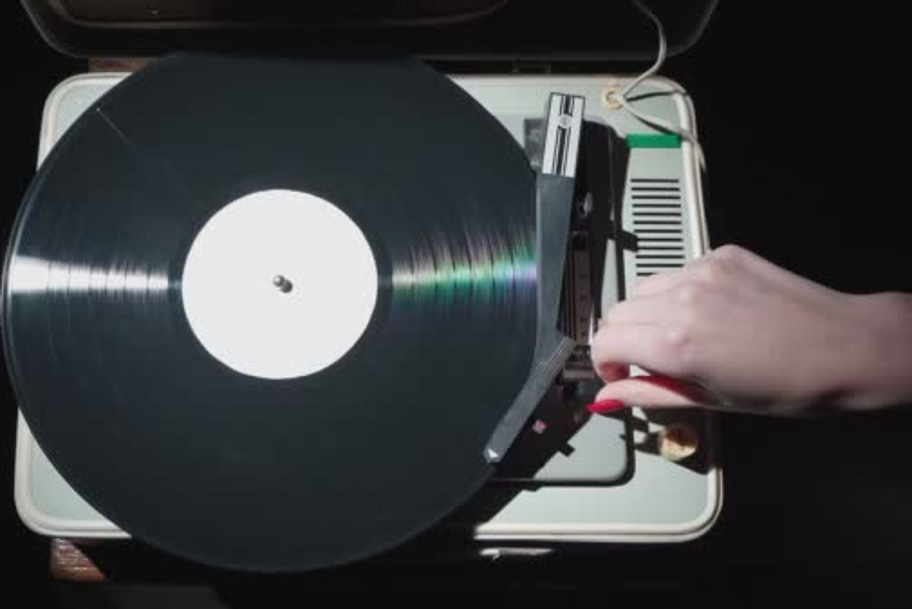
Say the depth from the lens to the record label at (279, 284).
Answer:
approximately 63.0 centimetres
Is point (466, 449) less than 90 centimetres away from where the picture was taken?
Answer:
yes
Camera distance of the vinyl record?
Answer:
approximately 63.4 centimetres
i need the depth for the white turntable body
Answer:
approximately 59.3 centimetres
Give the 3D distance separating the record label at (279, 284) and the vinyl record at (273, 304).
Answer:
approximately 1.2 centimetres
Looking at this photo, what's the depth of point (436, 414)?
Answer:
approximately 57.6 centimetres
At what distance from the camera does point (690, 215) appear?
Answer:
approximately 62.5 centimetres
